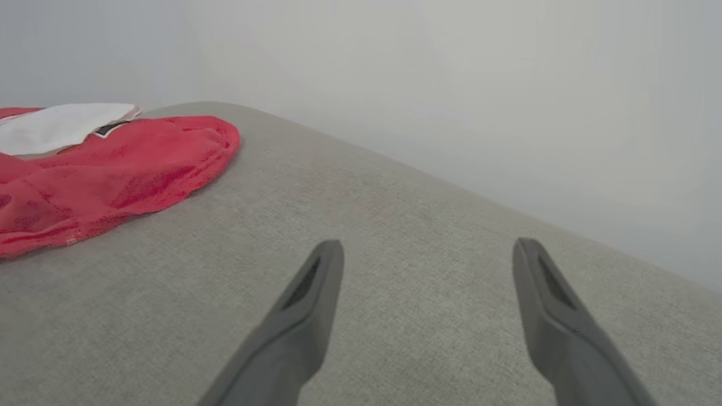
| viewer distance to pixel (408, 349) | 25.5cm |
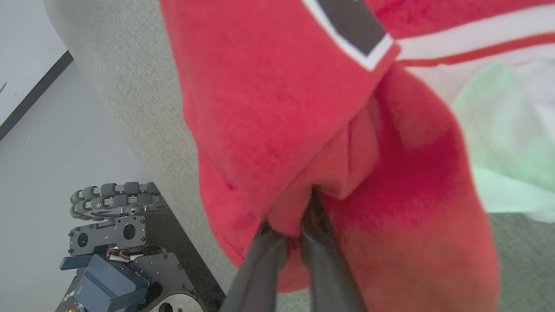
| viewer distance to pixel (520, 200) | 10.5cm |
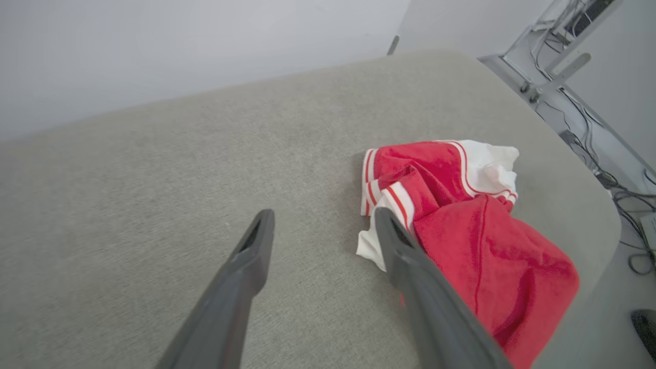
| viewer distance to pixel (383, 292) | 24.8cm |
